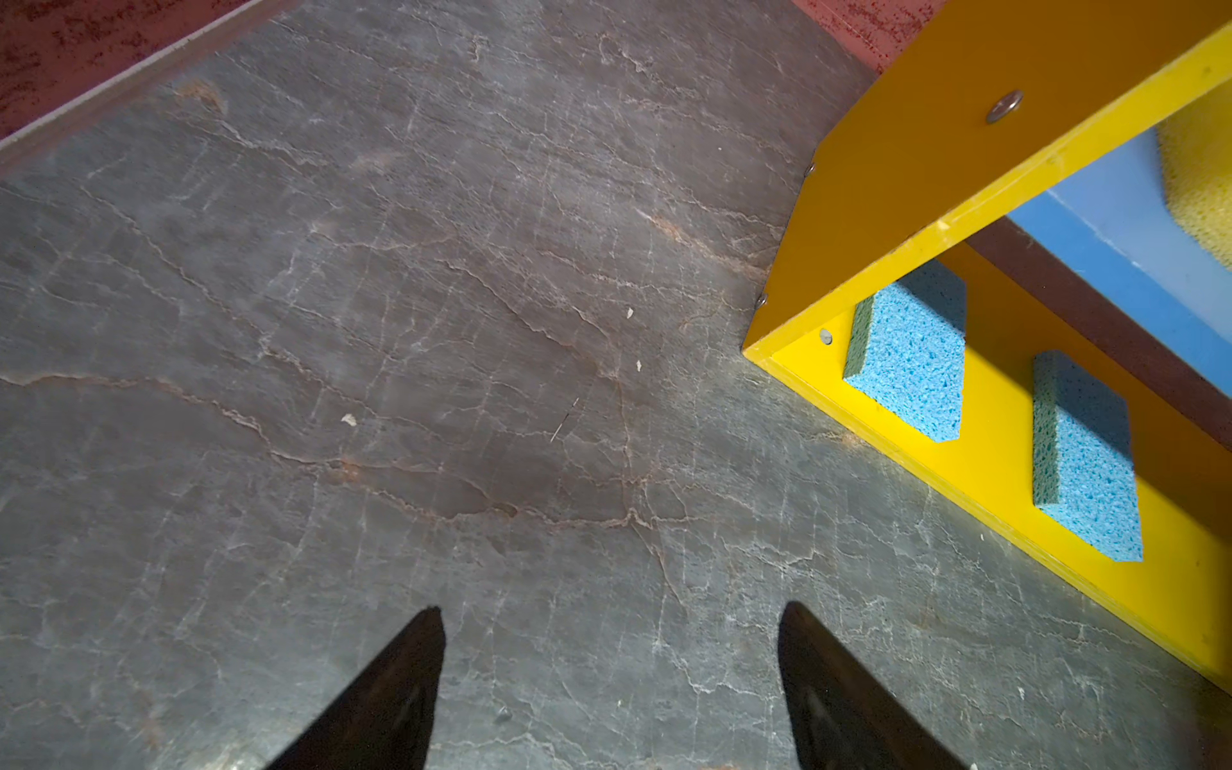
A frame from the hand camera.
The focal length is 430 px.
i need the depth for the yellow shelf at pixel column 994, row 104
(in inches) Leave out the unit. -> 6.1
